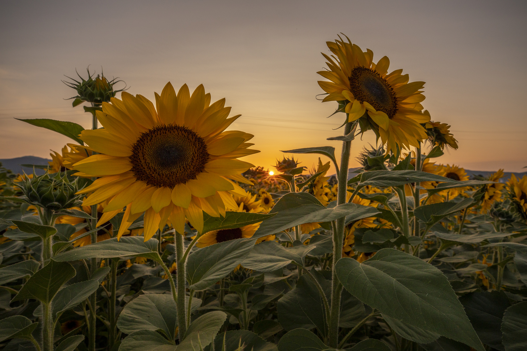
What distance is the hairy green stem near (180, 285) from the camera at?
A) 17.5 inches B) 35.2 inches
A)
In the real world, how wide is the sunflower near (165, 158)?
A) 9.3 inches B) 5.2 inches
A)
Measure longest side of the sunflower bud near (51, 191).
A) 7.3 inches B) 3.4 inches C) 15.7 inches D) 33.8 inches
B)
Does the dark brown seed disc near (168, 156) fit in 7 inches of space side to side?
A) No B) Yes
B)
